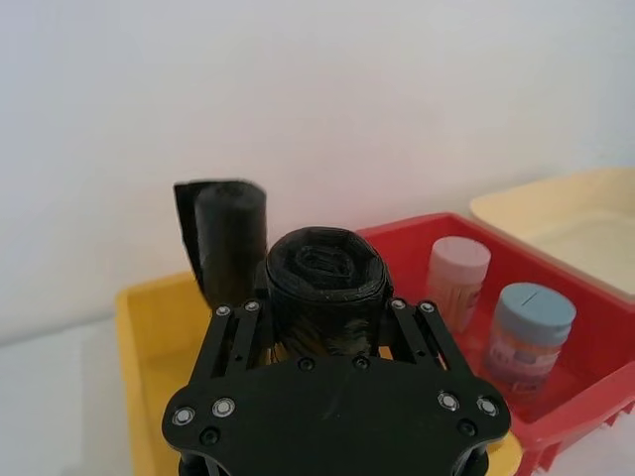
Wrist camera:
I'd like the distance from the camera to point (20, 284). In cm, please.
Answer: 36.7
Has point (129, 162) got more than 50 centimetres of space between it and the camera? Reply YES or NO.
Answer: NO.
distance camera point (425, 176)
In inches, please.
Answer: 19.8
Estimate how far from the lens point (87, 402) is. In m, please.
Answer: 0.312
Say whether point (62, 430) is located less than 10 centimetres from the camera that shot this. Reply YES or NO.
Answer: NO.
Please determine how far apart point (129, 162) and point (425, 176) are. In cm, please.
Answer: 34.4
